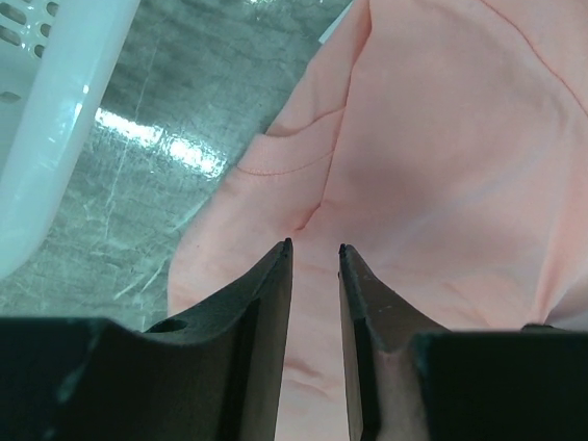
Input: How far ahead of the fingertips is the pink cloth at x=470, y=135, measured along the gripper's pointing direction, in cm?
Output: approximately 8.4 centimeters
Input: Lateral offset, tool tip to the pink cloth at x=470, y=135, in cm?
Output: right: 7.8 centimeters
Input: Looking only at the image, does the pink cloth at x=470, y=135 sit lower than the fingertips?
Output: no
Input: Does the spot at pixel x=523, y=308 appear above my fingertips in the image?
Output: no
